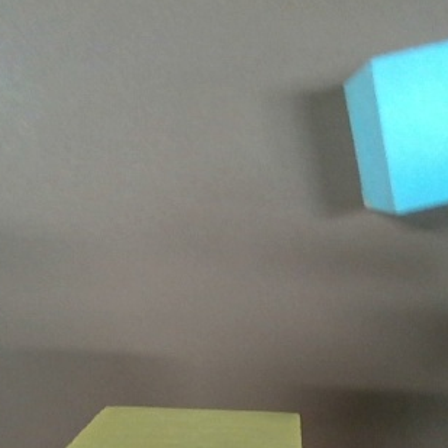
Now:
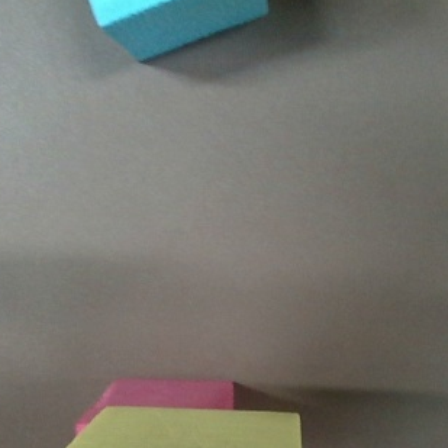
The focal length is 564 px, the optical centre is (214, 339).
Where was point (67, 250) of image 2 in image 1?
[277, 353]
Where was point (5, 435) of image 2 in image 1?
out of view
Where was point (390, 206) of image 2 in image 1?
out of view
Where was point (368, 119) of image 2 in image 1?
out of view
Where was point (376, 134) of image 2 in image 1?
out of view
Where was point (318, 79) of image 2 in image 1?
out of view
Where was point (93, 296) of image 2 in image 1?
[293, 393]
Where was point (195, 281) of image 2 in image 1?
[383, 387]
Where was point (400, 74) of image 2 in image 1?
out of view
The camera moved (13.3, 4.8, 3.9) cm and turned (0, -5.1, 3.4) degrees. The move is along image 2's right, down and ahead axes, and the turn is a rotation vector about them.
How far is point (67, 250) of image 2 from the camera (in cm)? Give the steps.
Same point in image 1: (277, 353)
Lens distortion: small
With the camera's turn undone = (277, 353) rotated by (0, 5.1, -3.4) degrees = (329, 348)
Parallax in x = 329 - 67 = 262 px
Pixels from centre = 329 - 214 = 115 px
Depth = (focal length × move right - pixels from centre × move ahead) / parallax = (564 × 13.3 - 115 × 3.9) / 262 = (7501.2 - 448.5) / 262 = 7052.7 / 262 = 26.9 cm
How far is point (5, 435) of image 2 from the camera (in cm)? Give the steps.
Same point in image 1: out of view, so can't triangulate
Depth ≈ 29.8 cm
